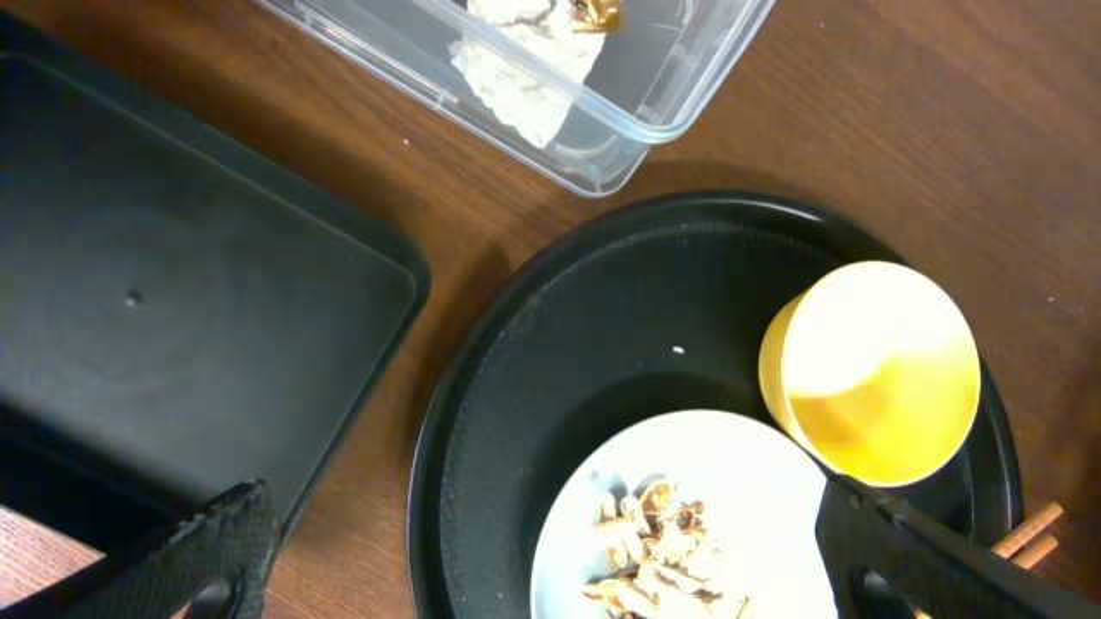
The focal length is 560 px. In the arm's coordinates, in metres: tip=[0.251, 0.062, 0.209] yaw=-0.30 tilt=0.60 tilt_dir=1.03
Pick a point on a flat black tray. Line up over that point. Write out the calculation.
Flat black tray: pixel (157, 346)
Going straight down, the gripper lands at: (485, 420)
Gap right in the image ≈ -0.171 m
Gap up in the image ≈ 0.037 m
Image right, in the arm's axes = (cos(yaw), sin(yaw)) = (cos(-0.30), sin(-0.30)) = (0.955, -0.296)
Image up, in the arm's axes = (-sin(yaw), cos(yaw)) = (0.296, 0.955)
Move = gap right × image right + gap up × image up = -0.171 × (0.955, -0.296) + 0.037 × (0.296, 0.955) = (-0.152, 0.086) m
Goal = tip + move = (0.251, 0.062) + (-0.152, 0.086) = (0.099, 0.148) m
Length of the move = √((-0.152)² + 0.086²) = 0.175 m
Lined up already (within 0.02 m)? 0.175 ≥ 0.02, so no
